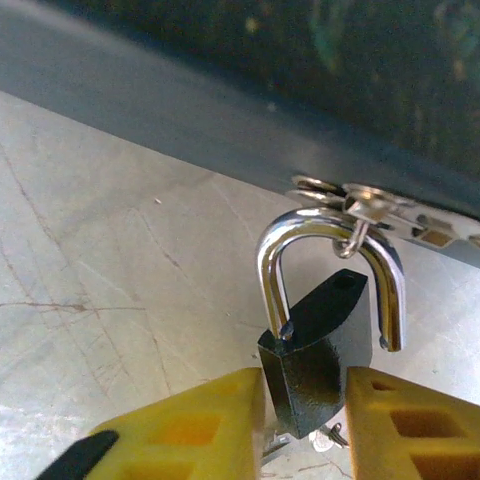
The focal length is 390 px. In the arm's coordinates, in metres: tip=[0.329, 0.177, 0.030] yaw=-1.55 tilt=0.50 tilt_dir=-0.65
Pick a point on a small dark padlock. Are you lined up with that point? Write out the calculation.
Small dark padlock: pixel (318, 365)
Where the gripper would land: (304, 389)
Gap right in the image ≈ 0.000 m
Gap up in the image ≈ 0.009 m
Image right, in the arm's axes = (cos(yaw), sin(yaw)) = (cos(-1.55), sin(-1.55)) = (0.021, -1.000)
Image up, in the arm's axes = (-sin(yaw), cos(yaw)) = (1.000, 0.021)
Move = gap right * image right + gap up * image up = 0.000 * (0.021, -1.000) + 0.009 * (1.000, 0.021) = (0.009, 0.000) m
Goal = tip + move = (0.329, 0.177) + (0.009, 0.000) = (0.338, 0.177) m
Length of the move = sqrt(0.009^2 + 0.000^2) = 0.009 m
Lined up (within 0.02 m)? 0.009 < 0.02, so yes
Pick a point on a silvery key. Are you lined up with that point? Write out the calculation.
Silvery key: pixel (328, 437)
Where the gripper would land: (304, 389)
Gap right in the image ≈ 0.013 m
Gap up in the image ≈ -0.023 m
Image right, in the arm's axes = (cos(yaw), sin(yaw)) = (cos(-1.55), sin(-1.55)) = (0.021, -1.000)
Image up, in the arm's axes = (-sin(yaw), cos(yaw)) = (1.000, 0.021)
Move = gap right * image right + gap up * image up = 0.013 * (0.021, -1.000) + (-0.023) * (1.000, 0.021) = (-0.023, -0.013) m
Goal = tip + move = (0.329, 0.177) + (-0.023, -0.013) = (0.306, 0.164) m
Length of the move = sqrt((-0.023)^2 + (-0.013)^2) = 0.026 m
Lined up (within 0.02 m)? 0.026 >= 0.02, so no
